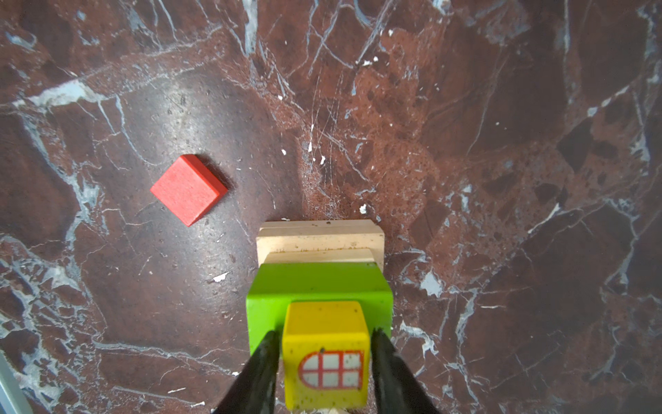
Operator: If this photo were printed on thin paper and viewed from the front, which side would the red cube at (187, 188) be on, right or left?
Robot: left
Operator: With only the camera's flash as light, would the yellow cube at (325, 332) receive more flash light than the red cube at (187, 188)?
Robot: yes
Operator: If a background remover erased everything farther away than the nearer of the red cube at (187, 188) and the yellow cube at (325, 332), would the red cube at (187, 188) survive?
Robot: no
Operator: Suppose the gripper grabbed at its current spot and missed the red cube at (187, 188); from the camera's view, was the miss to the left or right of the red cube at (187, 188)?
Robot: right
